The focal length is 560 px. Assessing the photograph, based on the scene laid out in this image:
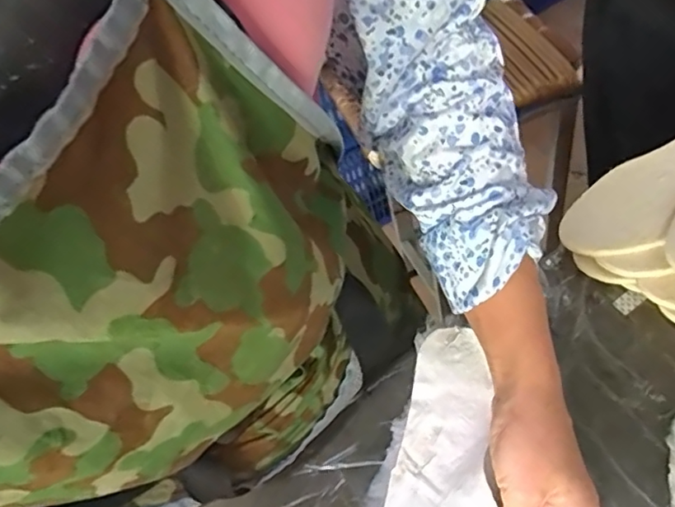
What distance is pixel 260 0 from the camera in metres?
0.202

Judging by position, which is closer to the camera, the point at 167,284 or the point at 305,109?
the point at 167,284

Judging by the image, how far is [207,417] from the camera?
24.9cm

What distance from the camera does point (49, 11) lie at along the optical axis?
17.4 centimetres

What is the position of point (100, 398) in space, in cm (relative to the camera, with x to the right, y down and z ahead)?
(-8.3, 5.3, 21.5)

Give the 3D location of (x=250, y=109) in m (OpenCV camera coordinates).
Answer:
(-0.028, -0.049, 0.214)

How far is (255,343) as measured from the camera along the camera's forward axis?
0.802 feet

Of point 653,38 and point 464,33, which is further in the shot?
point 653,38

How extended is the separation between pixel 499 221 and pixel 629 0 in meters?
0.514

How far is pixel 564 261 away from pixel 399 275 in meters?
0.138

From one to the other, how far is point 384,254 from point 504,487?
0.703 ft

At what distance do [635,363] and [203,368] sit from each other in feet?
1.013

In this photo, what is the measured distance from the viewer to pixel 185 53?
187 millimetres

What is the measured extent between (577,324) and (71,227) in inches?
13.88

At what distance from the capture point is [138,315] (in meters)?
0.186

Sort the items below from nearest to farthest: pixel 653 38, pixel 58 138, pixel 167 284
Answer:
pixel 58 138, pixel 167 284, pixel 653 38

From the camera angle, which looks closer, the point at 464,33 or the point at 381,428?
the point at 464,33

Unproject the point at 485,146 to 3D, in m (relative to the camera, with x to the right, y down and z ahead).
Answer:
(0.083, -0.059, 0.307)

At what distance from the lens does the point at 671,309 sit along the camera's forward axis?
381 mm

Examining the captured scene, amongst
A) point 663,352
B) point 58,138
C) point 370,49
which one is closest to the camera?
point 58,138

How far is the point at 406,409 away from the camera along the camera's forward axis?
0.378 m

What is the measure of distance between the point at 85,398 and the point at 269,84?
128mm

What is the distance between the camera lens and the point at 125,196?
0.177 m
